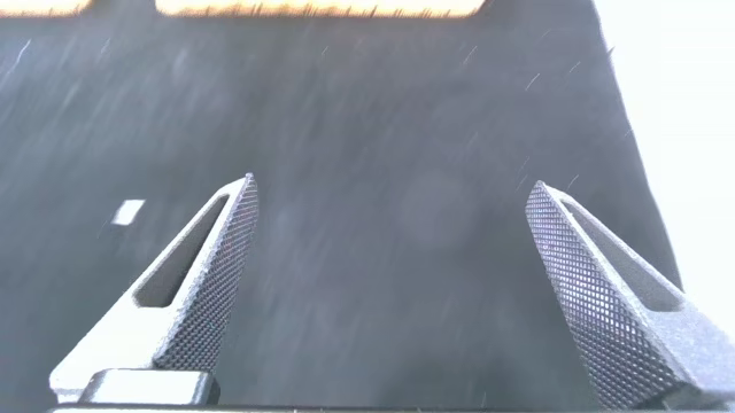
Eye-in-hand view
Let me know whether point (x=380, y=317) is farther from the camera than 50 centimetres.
No.
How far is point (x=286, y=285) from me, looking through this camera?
31.9 centimetres.
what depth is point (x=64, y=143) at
37.8 centimetres.
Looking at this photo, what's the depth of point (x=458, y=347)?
29.8 centimetres.
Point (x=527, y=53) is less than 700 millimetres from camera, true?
Yes.
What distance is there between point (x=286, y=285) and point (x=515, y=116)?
28.2 centimetres.
